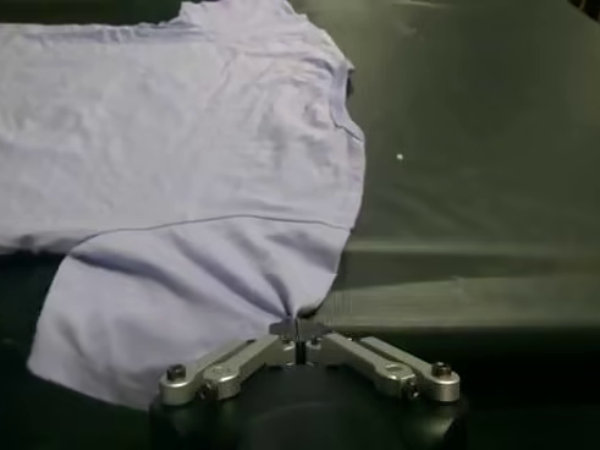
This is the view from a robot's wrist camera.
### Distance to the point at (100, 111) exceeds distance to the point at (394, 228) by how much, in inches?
Looks like 2.9 inches.

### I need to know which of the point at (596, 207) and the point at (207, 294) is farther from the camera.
My answer is the point at (596, 207).

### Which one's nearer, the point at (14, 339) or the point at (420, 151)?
It's the point at (14, 339).

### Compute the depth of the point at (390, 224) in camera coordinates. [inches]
12.0 inches from the camera.

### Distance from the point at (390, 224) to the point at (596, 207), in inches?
The distance is about 6.5 inches.

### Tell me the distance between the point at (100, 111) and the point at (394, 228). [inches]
Straight line: 11.5 inches.

